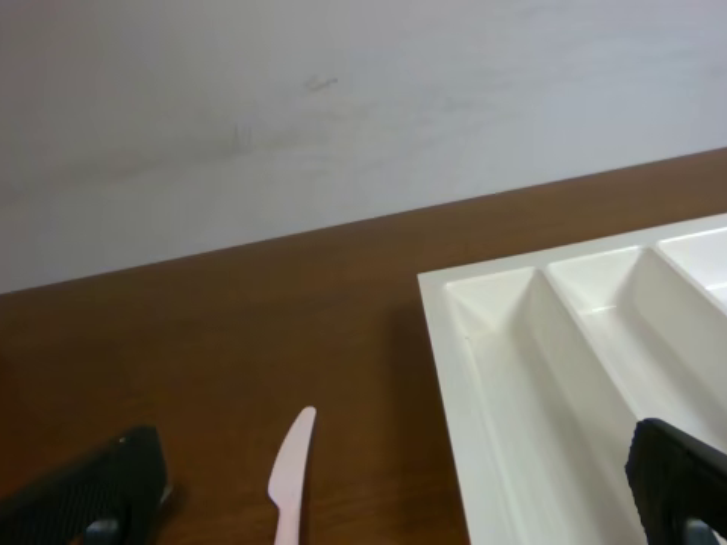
Only counting the approach direction, the tray at (698, 323) is forward of the fingertip plane by one hundred ninety-six millimetres.
Along the tool axis, the knife at (285, 486) sits beyond the tool tip by one hundred forty millimetres.
To point right at the knife at (285, 486), I need to shift sixty-nine millimetres to the left and one hundred seventy-six millimetres down.
